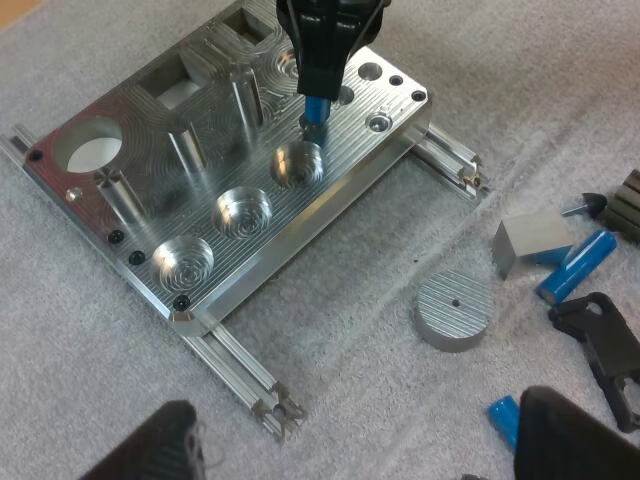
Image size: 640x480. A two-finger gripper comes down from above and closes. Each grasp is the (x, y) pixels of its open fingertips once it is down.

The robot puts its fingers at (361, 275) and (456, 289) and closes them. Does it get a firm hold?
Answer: No

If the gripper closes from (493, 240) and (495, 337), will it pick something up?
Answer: No

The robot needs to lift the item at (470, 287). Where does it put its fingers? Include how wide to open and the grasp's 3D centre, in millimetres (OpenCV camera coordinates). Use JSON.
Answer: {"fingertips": [[401, 297], [502, 333]], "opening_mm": 72, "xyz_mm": [81, 44, 420]}

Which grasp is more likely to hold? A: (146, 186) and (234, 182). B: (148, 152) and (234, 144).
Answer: B

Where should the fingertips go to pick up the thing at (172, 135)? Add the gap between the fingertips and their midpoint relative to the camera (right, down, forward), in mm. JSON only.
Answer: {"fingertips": [[163, 164], [216, 143]], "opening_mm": 38, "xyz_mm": [-97, -66, 414]}

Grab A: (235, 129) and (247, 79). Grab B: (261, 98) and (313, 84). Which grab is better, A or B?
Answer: A

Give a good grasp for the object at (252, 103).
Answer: [[221, 111], [275, 98]]

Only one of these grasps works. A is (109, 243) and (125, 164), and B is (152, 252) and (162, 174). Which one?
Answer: A

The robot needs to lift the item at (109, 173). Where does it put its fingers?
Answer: [[82, 211], [164, 186]]

